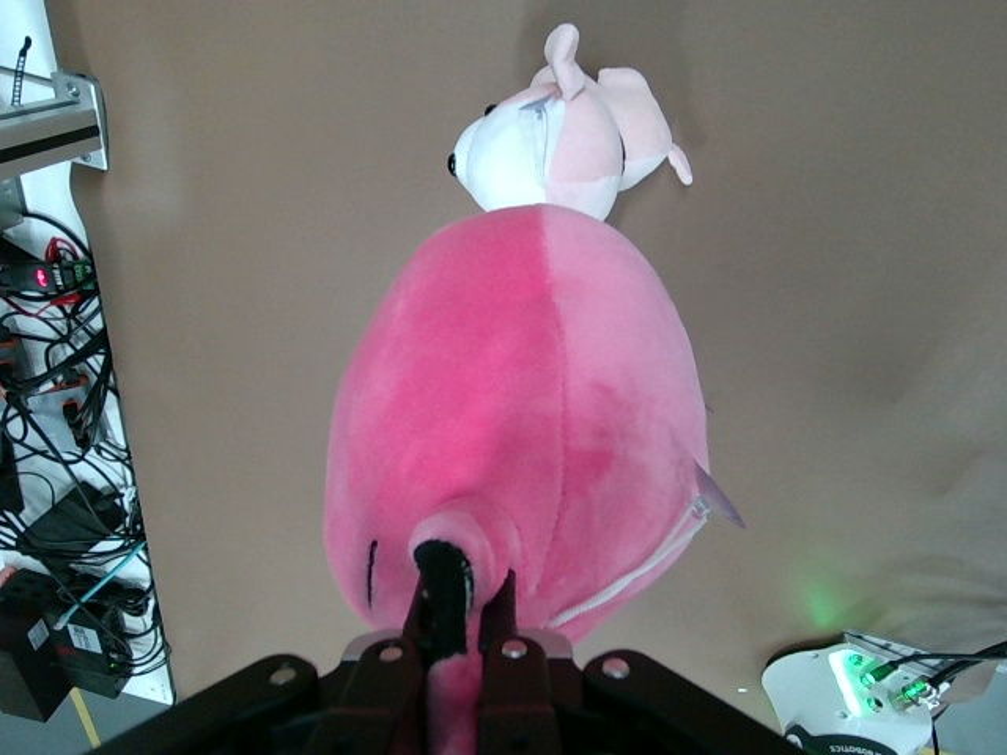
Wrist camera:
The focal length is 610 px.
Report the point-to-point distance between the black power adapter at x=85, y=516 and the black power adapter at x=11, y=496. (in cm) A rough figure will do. From the black power adapter at x=85, y=516 to the black power adapter at x=11, y=496 it is 11 cm.
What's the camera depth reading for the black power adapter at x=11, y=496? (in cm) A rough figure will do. In camera coordinates, the black power adapter at x=11, y=496 has a depth of 91 cm.
